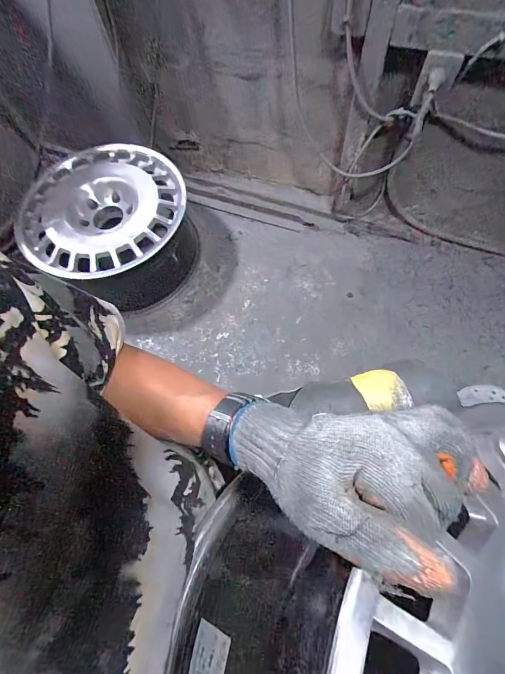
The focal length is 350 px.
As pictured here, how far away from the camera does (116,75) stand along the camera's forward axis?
105.8cm

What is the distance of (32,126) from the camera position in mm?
1232

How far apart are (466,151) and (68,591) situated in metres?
1.111

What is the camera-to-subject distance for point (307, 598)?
313mm

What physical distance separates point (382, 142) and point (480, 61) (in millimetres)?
268

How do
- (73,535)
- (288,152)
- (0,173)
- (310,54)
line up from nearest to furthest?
(73,535)
(310,54)
(0,173)
(288,152)

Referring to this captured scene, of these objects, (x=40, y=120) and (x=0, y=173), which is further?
(x=40, y=120)

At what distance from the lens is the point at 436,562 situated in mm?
168

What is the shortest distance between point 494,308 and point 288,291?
2.110 feet

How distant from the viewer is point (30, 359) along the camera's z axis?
8.84 inches

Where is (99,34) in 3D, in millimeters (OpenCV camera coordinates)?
(-416, -819, 960)

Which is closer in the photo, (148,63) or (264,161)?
(148,63)

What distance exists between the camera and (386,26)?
698mm

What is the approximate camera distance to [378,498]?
0.197 metres

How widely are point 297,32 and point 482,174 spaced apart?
1.904ft

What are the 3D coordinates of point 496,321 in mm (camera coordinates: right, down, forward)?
(754, -48, 1096)

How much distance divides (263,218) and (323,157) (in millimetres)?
271

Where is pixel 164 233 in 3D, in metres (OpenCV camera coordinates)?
(-0.241, -0.284, 0.974)

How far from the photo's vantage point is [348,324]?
1085 mm

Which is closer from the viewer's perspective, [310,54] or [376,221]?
[310,54]

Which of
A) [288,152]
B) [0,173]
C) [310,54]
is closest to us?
[310,54]

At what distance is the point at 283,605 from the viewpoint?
1.034 ft

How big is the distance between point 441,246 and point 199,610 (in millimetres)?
1165
